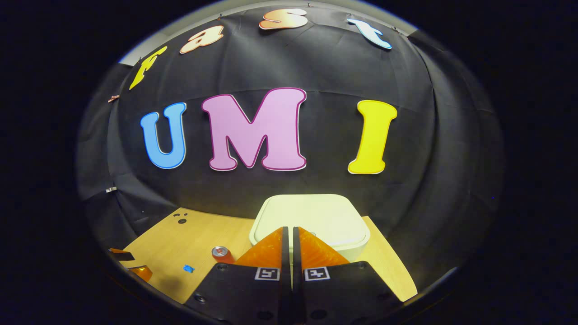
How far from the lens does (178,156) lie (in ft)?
1.548

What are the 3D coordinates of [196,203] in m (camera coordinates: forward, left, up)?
(0.626, 0.486, -0.218)

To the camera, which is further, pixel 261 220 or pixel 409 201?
pixel 409 201

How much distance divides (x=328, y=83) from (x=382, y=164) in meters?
0.368

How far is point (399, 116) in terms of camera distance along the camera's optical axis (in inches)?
14.73

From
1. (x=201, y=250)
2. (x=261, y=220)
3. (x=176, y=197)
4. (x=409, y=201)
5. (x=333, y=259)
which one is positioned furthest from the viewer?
(x=176, y=197)

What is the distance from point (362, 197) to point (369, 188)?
0.053 metres

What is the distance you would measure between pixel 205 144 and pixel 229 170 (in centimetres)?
14.5

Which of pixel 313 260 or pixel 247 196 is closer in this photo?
pixel 313 260

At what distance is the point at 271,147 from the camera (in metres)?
0.453

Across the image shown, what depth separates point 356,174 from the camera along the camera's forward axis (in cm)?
48.1

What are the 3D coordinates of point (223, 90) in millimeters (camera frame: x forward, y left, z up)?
(382, 215, 282)

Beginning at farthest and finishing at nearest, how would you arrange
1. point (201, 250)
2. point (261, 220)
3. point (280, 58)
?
point (201, 250) → point (280, 58) → point (261, 220)

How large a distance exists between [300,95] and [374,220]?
0.688 metres

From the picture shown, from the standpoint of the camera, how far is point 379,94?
1.151 ft

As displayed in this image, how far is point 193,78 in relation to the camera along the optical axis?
354mm

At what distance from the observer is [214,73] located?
14.00 inches

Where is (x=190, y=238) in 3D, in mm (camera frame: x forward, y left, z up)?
(467, 449, -368)

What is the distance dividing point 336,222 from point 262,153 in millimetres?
329

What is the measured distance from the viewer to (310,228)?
221 mm

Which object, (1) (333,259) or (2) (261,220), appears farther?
(2) (261,220)

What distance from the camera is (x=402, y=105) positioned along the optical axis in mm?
354

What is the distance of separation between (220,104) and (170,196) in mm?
670
